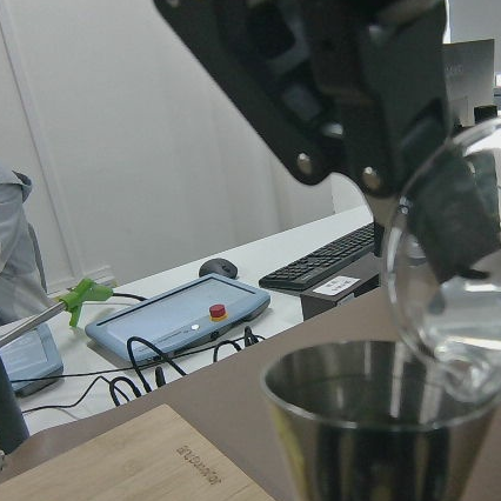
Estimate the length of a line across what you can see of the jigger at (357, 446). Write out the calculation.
True span ≈ 3.5 cm
Endpoints: (282, 446), (479, 446)
Apparent span = 479 − 282 = 197 px
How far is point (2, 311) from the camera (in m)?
1.154
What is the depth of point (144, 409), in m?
0.612
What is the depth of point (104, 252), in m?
2.518
